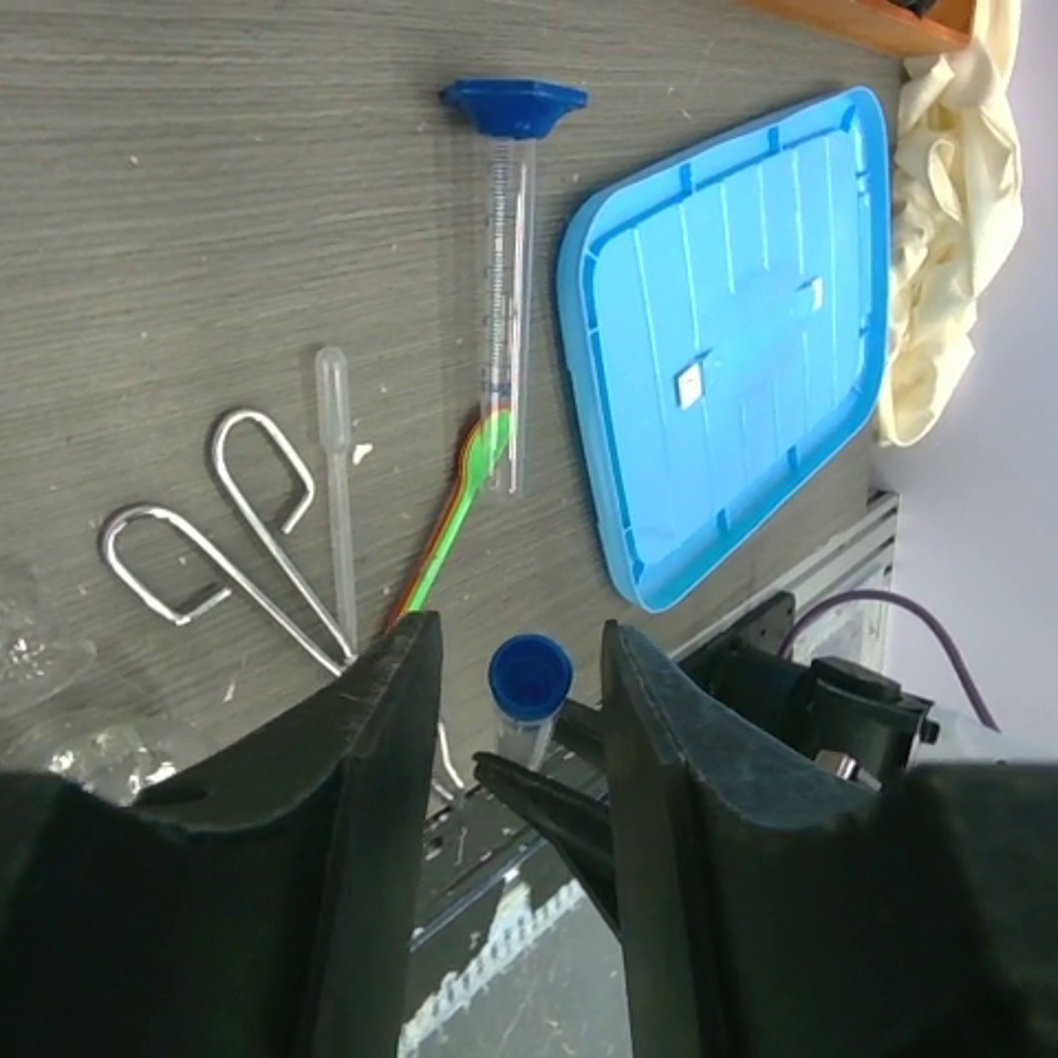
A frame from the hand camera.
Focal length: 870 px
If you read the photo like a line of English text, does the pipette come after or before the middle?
before

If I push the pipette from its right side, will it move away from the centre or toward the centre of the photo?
away from the centre

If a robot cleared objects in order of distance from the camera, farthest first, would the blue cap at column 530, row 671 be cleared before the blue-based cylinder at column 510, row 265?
no

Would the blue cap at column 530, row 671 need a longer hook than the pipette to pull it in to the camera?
no

